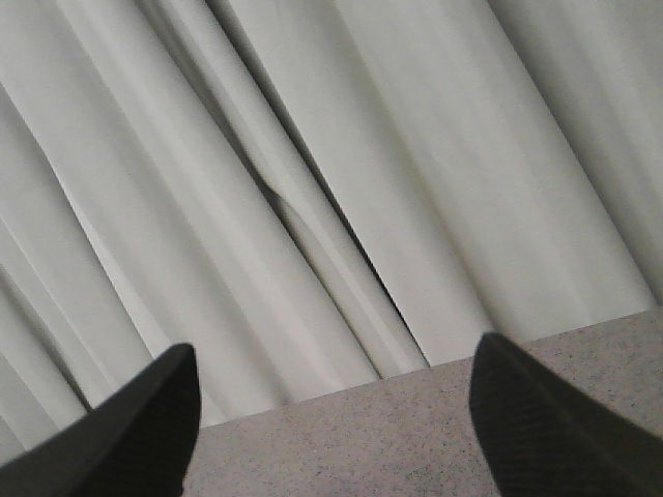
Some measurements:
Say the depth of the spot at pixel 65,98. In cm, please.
71.0 cm
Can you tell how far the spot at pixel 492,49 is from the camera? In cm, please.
51.4 cm
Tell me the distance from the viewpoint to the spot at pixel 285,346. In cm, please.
75.2 cm
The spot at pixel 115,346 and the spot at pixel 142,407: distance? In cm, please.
84.3 cm
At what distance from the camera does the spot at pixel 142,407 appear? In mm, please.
86 mm
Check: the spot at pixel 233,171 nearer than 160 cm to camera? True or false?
true
